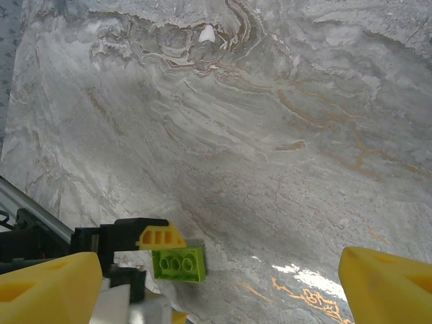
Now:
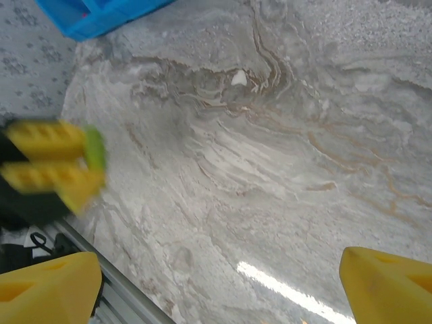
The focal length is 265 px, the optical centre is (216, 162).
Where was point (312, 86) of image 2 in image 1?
[283, 41]
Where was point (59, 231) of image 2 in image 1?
[20, 206]
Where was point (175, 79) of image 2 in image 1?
[138, 37]
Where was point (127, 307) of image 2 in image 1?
hidden
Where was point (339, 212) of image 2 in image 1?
[307, 170]
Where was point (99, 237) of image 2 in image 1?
[64, 210]
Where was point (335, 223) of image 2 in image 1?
[303, 182]
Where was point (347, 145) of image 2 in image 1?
[317, 102]
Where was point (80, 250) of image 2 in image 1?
[47, 225]
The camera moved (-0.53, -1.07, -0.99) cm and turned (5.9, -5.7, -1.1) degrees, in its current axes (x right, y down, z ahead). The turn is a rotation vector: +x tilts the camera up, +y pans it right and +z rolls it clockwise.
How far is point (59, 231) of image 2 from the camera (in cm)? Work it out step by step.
Same point in image 1: (20, 206)
Lens distortion: small
With the camera's turn undone = (20, 206) rotated by (-5.9, 5.7, 1.1) degrees = (54, 227)
Disparity in x = 54 - 59 = -5 px, too small to triangulate
Estimated depth ≈ 54.7 cm
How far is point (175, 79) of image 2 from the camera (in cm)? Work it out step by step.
Same point in image 1: (138, 37)
Lens distortion: small
With the camera's turn undone = (138, 37) rotated by (-5.9, 5.7, 1.1) degrees = (170, 70)
Disparity in y = 70 - 79 = -9 px, too small to triangulate
Estimated depth ≈ 36.6 cm
